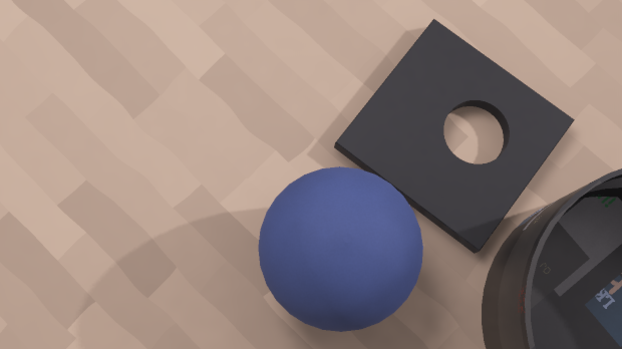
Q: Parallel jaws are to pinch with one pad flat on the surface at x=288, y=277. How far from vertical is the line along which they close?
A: 50°.
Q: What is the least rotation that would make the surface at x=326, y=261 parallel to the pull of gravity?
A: 68°.
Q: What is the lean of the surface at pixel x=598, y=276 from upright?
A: 90°.
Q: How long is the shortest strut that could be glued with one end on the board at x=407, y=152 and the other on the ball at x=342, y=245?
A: 14 mm.
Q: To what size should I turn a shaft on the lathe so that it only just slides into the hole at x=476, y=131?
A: 31 mm.
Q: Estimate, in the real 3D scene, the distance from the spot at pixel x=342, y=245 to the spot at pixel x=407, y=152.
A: 86 mm.
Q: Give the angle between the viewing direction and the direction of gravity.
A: 12°.
